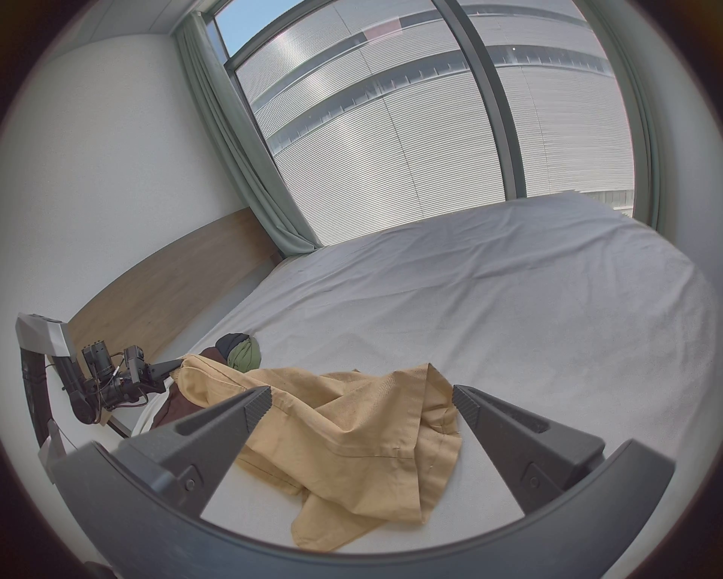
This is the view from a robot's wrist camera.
I'm trying to tell which is farther from the camera, the point at 313,144 or the point at 392,249.
point at 313,144
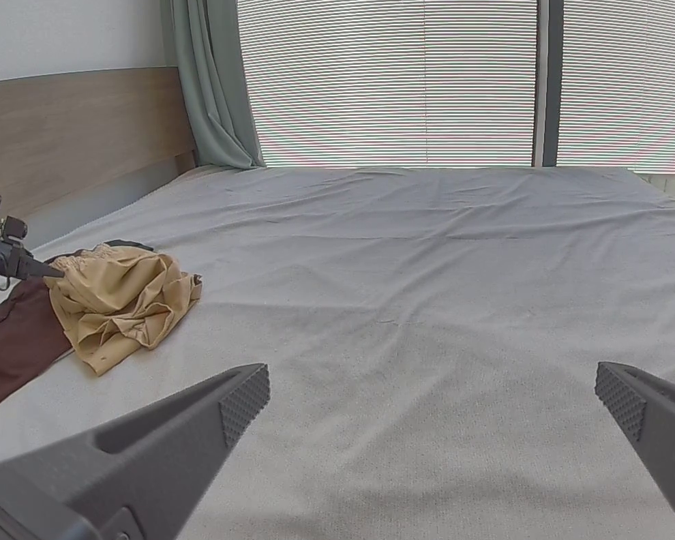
I'm trying to tell which is farther from the camera, the point at 366,396 or the point at 255,76.
point at 255,76
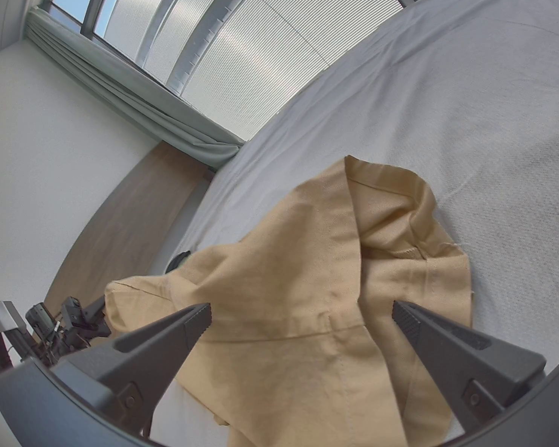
I'm trying to tell which is farther from the camera, the point at 269,31 or the point at 309,170.
point at 269,31
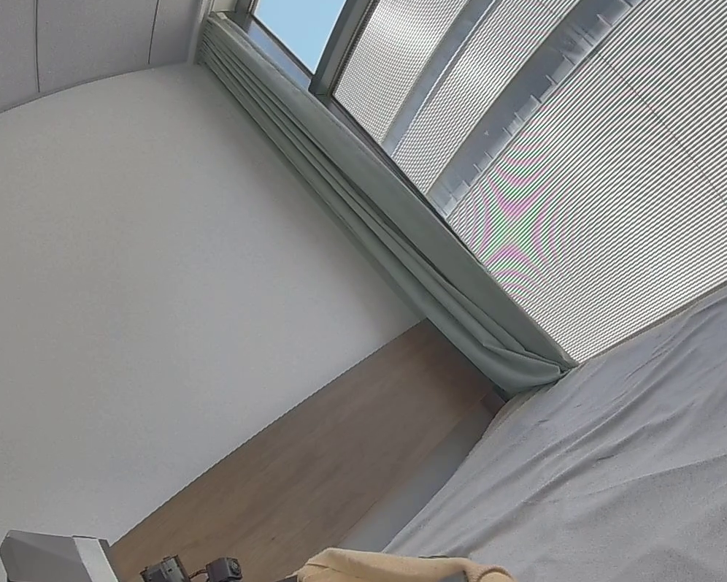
I'm trying to tell which is farther from the camera, the point at 289,228 or the point at 684,277.
point at 289,228
